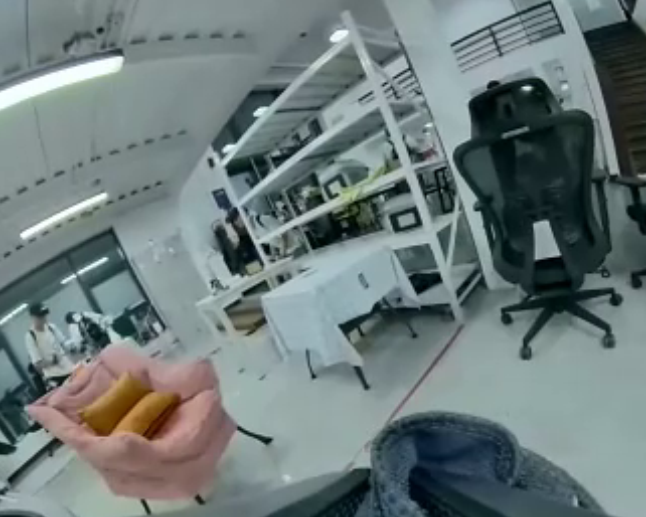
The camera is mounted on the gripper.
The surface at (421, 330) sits 1.89 metres from the camera.
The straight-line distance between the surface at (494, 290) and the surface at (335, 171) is 1.47 metres.
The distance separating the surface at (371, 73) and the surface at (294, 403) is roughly 1.98 metres.
